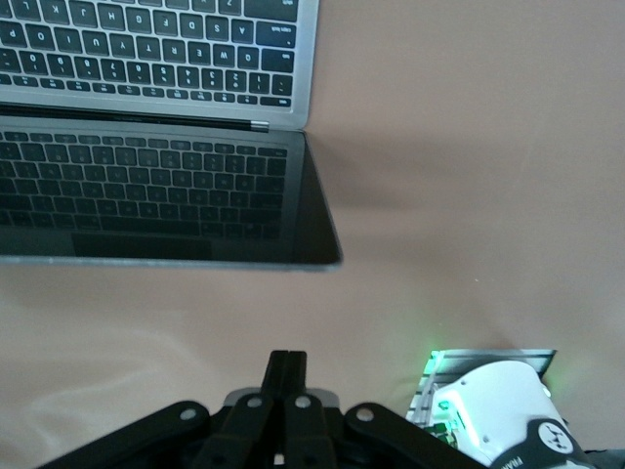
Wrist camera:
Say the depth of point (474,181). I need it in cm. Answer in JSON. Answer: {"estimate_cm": 39}
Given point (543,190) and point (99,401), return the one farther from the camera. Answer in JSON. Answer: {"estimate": "point (99,401)"}
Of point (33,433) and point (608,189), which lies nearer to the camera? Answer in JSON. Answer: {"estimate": "point (608,189)"}
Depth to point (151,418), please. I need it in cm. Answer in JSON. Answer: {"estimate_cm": 11}
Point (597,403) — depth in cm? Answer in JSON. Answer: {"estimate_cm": 64}
